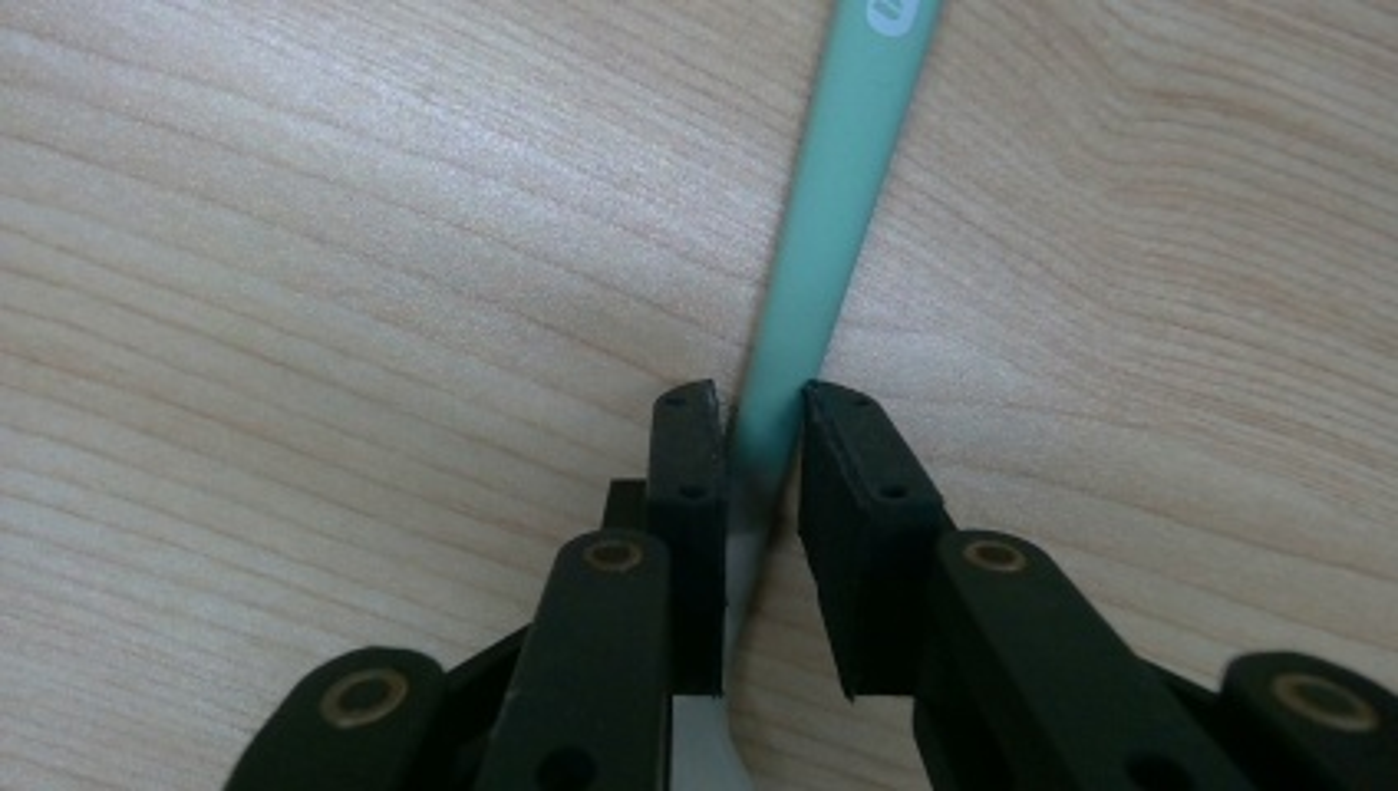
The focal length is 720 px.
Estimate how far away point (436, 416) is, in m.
0.107
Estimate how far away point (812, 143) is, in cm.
10.2
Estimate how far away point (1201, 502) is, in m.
0.117
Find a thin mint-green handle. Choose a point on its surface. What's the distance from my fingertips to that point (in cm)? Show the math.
Where the fingertips would meet: at (753, 450), depth ~ 11.2 cm
Thin mint-green handle: at (872, 60), depth ~ 9.8 cm
Forward = object depth - fingertip depth = 9.8 - 11.2 = -1.4 cm
Right of the fingertips ~ 1.5 cm
Down from the fingertips ~ -5.5 cm
Total distance = sqrt(forward**2 + right**2 + down**2) = sqrt((-1.4)**2 + 1.5**2 + (-5.5)**2) = 5.9 cm
